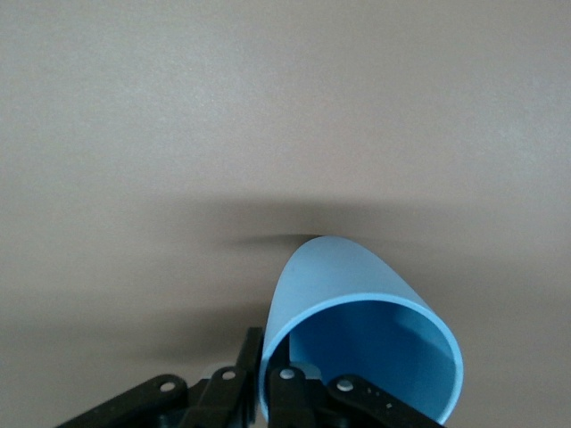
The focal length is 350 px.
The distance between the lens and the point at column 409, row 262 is 24cm.
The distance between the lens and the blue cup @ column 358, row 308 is 22cm.
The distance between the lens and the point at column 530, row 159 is 23cm.
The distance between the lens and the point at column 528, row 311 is 25cm.
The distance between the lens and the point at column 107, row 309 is 22cm.
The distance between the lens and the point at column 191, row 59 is 20cm.
